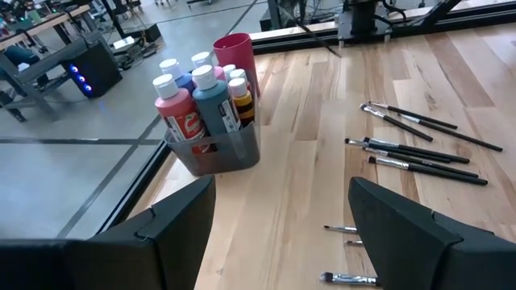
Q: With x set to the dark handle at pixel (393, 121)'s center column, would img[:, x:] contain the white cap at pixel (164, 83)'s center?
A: No
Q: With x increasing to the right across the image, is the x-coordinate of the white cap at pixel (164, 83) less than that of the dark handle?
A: Yes
